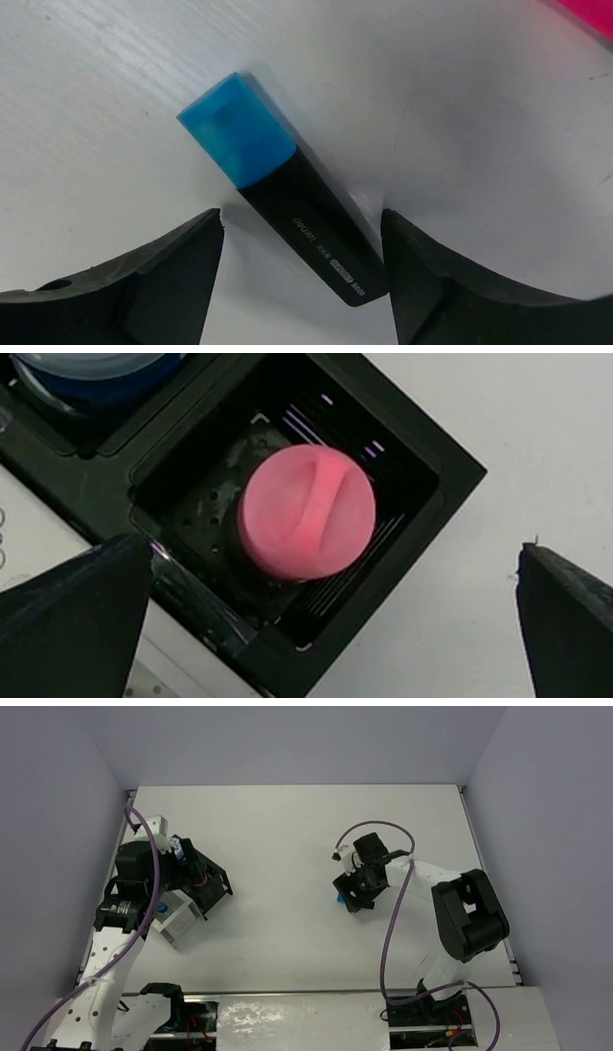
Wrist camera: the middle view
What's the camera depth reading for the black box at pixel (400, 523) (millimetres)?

Maybe 241 mm.

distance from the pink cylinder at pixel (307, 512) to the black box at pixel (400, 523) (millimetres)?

Roughly 53 mm.

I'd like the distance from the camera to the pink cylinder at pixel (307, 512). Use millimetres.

Its depth is about 197 mm.

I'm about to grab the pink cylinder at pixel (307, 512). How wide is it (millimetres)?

roughly 42 mm

